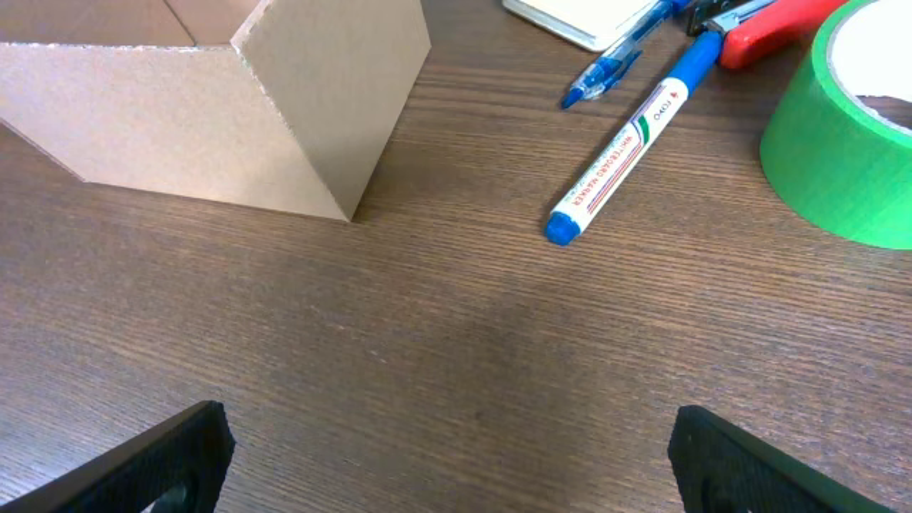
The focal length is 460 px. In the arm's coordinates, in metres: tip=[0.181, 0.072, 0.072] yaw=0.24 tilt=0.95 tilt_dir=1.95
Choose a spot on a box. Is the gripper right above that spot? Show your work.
Box: at (223, 100)
Going straight down, the gripper lands at: (496, 464)
Gap right in the picture ≈ -0.090 m
Gap up in the picture ≈ 0.117 m
Picture right, in the arm's axes = (cos(yaw), sin(yaw)) = (cos(0.24), sin(0.24)) = (0.971, 0.238)
Picture up, in the arm's axes = (-sin(yaw), cos(yaw)) = (-0.238, 0.971)
Move = gap right × picture right + gap up × picture up = -0.090 × (0.971, 0.238) + 0.117 × (-0.238, 0.971) = (-0.115, 0.092) m
New position = tip + move = (0.181, 0.072) + (-0.115, 0.092) = (0.066, 0.164) m
Distance to move = √((-0.115)² + 0.092²) = 0.147 m
Lined up (within 0.02 m)? 0.147 ≥ 0.02, so no
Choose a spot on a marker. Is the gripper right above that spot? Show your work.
Marker: at (574, 213)
Going straight down, the gripper lands at: (496, 464)
Gap right in the picture ≈ 0.038 m
Gap up in the picture ≈ 0.095 m
Picture right, in the arm's axes = (cos(yaw), sin(yaw)) = (cos(0.24), sin(0.24)) = (0.971, 0.238)
Picture up, in the arm's axes = (-sin(yaw), cos(yaw)) = (-0.238, 0.971)
Move = gap right × picture right + gap up × picture up = 0.038 × (0.971, 0.238) + 0.095 × (-0.238, 0.971) = (0.014, 0.101) m
New position = tip + move = (0.181, 0.072) + (0.014, 0.101) = (0.195, 0.173) m
Distance to move = √(0.014² + 0.101²) = 0.102 m
Lined up (within 0.02 m)? 0.102 ≥ 0.02, so no
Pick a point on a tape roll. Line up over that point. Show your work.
Tape roll: at (834, 148)
Going straight down, the gripper lands at: (496, 464)
Gap right in the picture ≈ 0.128 m
Gap up in the picture ≈ 0.098 m
Picture right, in the arm's axes = (cos(yaw), sin(yaw)) = (cos(0.24), sin(0.24)) = (0.971, 0.238)
Picture up, in the arm's axes = (-sin(yaw), cos(yaw)) = (-0.238, 0.971)
Move = gap right × picture right + gap up × picture up = 0.128 × (0.971, 0.238) + 0.098 × (-0.238, 0.971) = (0.101, 0.126) m
New position = tip + move = (0.181, 0.072) + (0.101, 0.126) = (0.282, 0.198) m
Distance to move = √(0.101² + 0.126²) = 0.161 m
Lined up to begin with (within 0.02 m)? 0.161 ≥ 0.02, so no
